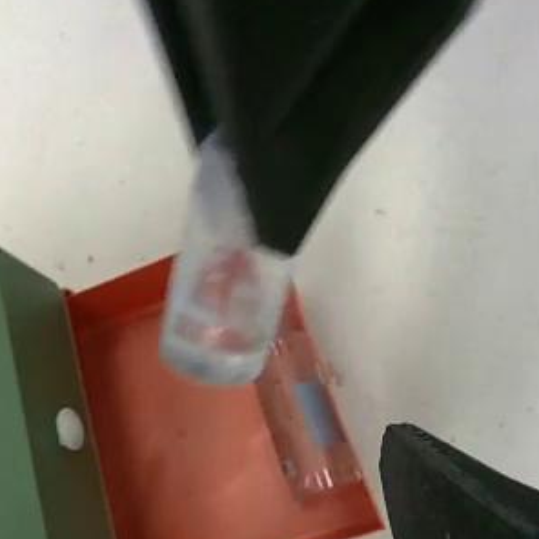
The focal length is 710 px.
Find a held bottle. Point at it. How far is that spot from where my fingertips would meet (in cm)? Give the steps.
Where the fingertips would meet: pixel (164, 443), depth ≈ 14.9 cm
Held bottle: pixel (224, 301), depth ≈ 20.6 cm
Forward = object depth - fingertip depth = 20.6 - 14.9 = 5.7 cm
Right of the fingertips ≈ 1.5 cm
Down from the fingertips ≈ -3.5 cm
Distance = sqrt(forward^2 + right^2 + down^2) = sqrt(5.7^2 + 1.5^2 + (-3.5)^2) = 6.9 cm
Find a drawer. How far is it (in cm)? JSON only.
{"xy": [188, 481], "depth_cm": 44.9}
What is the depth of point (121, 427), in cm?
46.9
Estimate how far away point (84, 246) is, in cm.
59.3
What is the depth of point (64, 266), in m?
0.597
